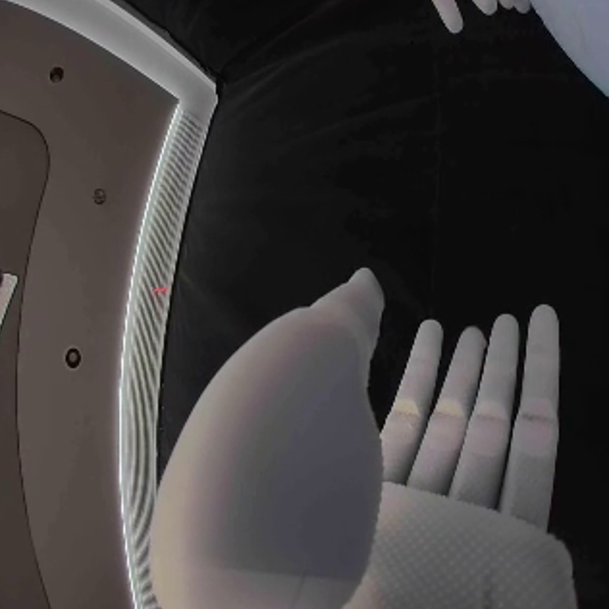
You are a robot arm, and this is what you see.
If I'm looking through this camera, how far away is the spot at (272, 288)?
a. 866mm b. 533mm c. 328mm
a.
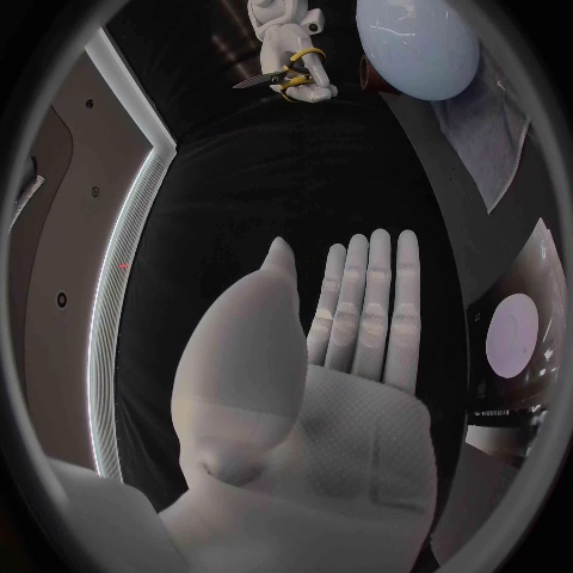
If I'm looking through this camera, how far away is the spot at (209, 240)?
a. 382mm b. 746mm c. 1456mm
b.
